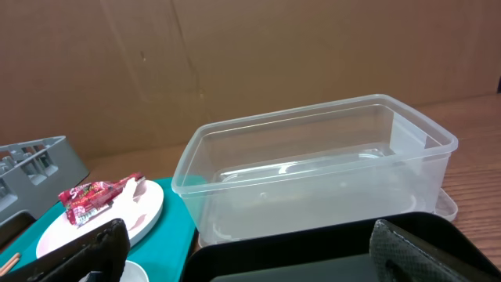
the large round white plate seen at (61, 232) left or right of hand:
left
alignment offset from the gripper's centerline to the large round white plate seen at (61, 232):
30.1 centimetres to the left; 23.0 centimetres down
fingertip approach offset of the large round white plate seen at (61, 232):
23.1 centimetres
